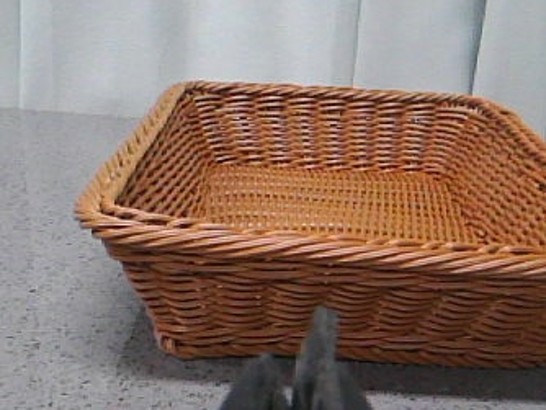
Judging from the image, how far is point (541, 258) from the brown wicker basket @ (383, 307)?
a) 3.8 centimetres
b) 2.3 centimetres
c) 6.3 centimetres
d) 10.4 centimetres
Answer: c)
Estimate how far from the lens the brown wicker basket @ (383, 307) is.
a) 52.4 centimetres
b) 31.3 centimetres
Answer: b)
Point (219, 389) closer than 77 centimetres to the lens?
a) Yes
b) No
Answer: a)
